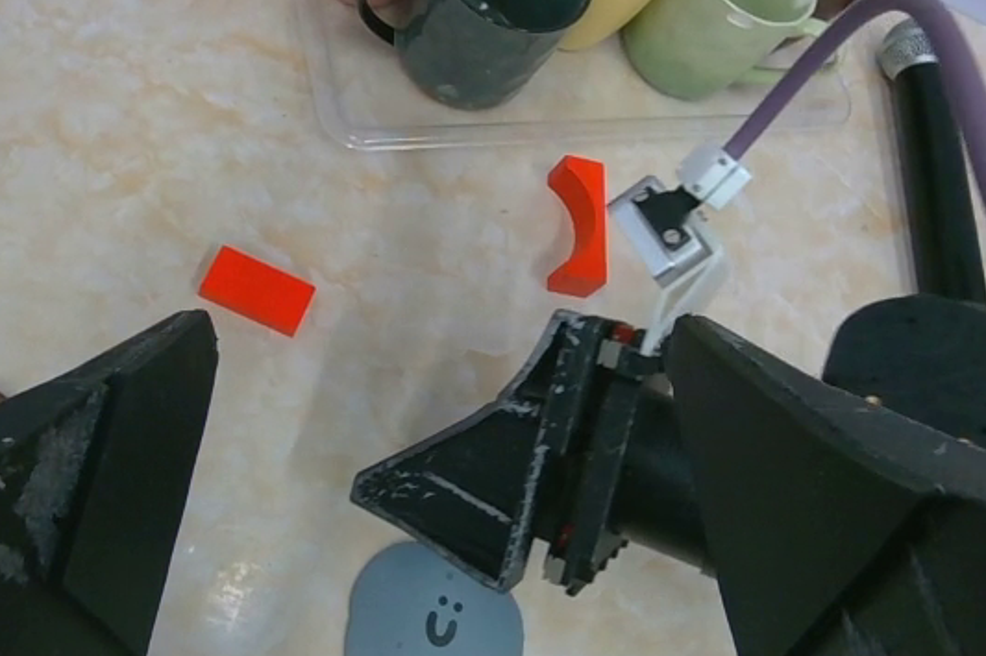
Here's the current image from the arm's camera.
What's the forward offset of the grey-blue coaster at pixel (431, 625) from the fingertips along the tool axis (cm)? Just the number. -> 1.4
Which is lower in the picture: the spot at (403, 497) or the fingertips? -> the spot at (403, 497)
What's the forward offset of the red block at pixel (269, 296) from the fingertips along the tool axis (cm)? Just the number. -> 14.4
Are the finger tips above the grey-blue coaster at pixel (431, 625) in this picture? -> yes
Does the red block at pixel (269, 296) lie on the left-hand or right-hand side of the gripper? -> left
